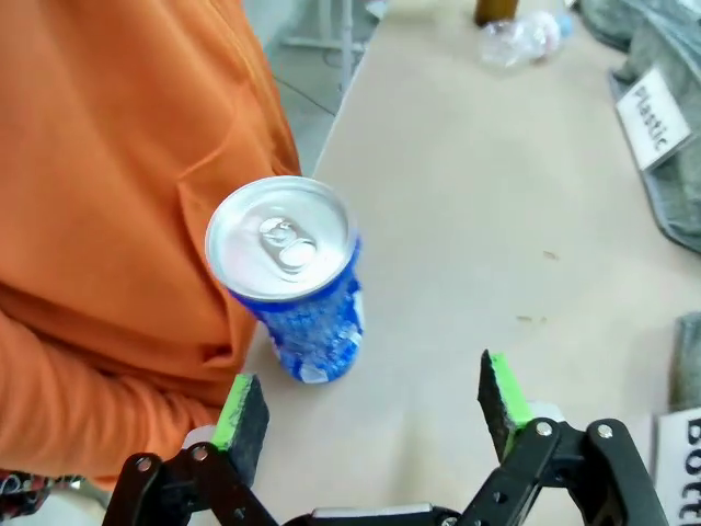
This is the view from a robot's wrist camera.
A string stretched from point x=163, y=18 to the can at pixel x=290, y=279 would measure 15.5 cm.
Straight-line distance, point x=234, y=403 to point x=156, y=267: 11.8 cm.
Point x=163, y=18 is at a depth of 15.7 cm.
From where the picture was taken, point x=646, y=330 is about 24.3 cm away.
